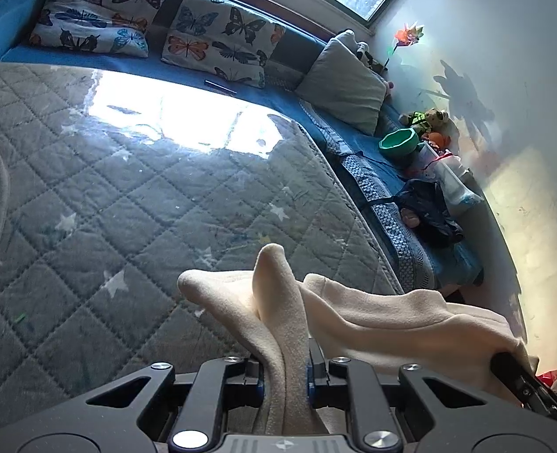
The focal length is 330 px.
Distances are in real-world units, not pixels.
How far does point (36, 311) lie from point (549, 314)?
2.032 metres

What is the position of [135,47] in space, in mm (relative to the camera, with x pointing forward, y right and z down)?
(1261, -660, -858)

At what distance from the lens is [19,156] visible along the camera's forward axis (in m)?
0.248

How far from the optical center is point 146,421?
0.063 m

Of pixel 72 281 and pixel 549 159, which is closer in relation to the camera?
pixel 72 281

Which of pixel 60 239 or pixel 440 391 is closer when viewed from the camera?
pixel 440 391

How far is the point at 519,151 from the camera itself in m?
1.536

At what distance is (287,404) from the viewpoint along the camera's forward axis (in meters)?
0.115

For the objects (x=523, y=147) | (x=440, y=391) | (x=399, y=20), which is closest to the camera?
(x=440, y=391)

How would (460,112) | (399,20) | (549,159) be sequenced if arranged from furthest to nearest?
(399,20)
(460,112)
(549,159)

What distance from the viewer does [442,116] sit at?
1.956m

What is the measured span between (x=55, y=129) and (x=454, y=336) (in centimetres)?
43.4

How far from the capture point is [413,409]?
0.073m

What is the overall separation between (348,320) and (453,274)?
1467 millimetres

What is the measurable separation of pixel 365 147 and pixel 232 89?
83.4 cm

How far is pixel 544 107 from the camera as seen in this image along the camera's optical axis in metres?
1.390

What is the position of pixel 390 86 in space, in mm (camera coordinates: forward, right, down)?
(2371, 885, -1151)

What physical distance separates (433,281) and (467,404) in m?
1.347

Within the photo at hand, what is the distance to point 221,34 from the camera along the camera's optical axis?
60.26 inches

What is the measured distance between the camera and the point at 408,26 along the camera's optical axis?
6.488ft

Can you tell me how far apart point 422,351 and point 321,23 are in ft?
9.530

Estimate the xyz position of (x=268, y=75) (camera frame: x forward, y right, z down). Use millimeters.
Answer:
(1843, -63, -922)

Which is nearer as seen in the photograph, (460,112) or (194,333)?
(194,333)
